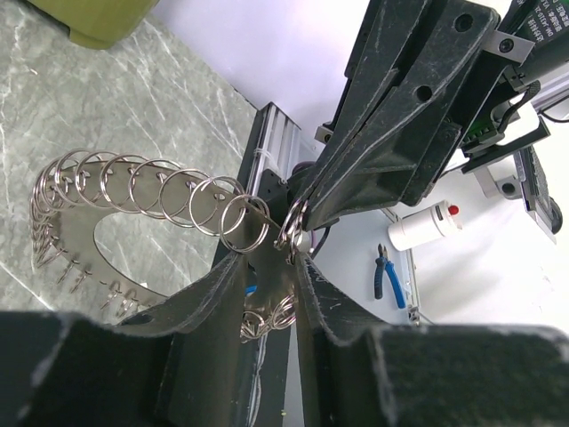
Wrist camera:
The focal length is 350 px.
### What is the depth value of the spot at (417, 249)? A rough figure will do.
1215 mm

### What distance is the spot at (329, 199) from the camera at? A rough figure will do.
151 mm

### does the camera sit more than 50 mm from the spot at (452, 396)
nope

